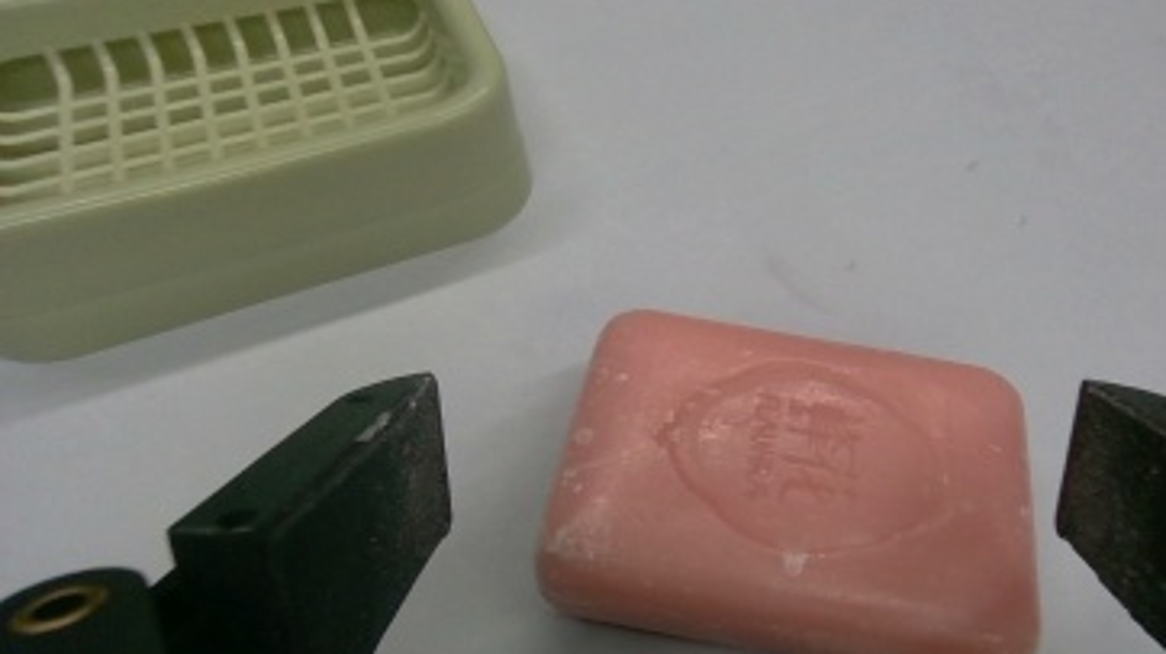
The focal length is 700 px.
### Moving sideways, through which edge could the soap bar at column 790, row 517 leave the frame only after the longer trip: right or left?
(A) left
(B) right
A

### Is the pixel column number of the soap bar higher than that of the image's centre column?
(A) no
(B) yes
B

